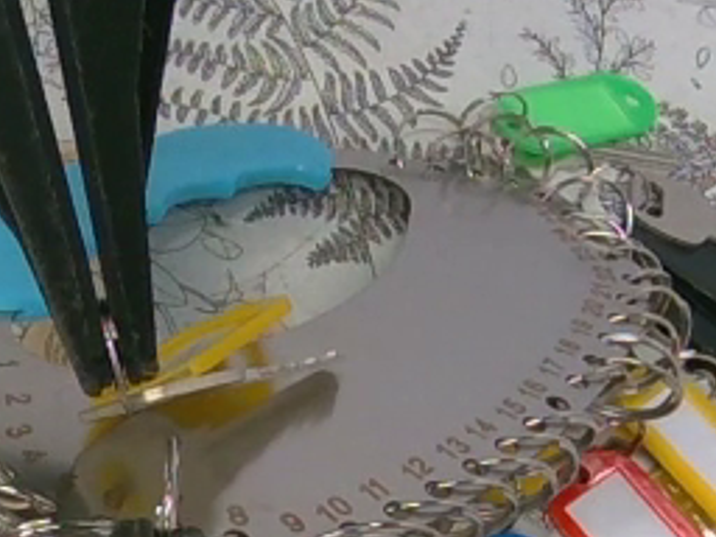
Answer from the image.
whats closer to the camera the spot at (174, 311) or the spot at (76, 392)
the spot at (76, 392)
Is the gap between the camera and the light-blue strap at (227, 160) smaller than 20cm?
no
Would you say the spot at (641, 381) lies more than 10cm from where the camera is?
yes
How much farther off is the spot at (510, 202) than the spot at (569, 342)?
4.1cm
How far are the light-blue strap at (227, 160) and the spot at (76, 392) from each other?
9.8cm
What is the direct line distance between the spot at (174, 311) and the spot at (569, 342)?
8.7cm
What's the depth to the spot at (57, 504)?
15.2cm
